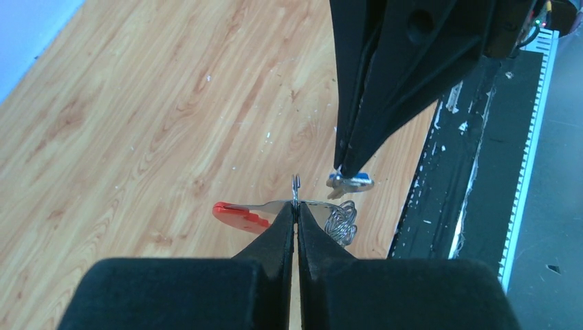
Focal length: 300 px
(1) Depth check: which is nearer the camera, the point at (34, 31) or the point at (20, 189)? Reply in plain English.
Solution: The point at (20, 189), by the look of it.
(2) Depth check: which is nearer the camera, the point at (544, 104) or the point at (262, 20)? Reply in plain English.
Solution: The point at (544, 104), by the look of it.
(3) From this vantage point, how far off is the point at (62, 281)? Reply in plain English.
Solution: It's about 40.4 cm away.
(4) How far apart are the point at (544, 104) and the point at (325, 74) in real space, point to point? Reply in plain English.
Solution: Straight line: 30.7 cm.
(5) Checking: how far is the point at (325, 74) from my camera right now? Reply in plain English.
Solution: Around 46.5 cm.
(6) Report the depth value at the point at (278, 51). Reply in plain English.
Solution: Around 49.1 cm.
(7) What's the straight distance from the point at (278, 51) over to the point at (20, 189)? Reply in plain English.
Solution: My estimate is 46.6 cm.
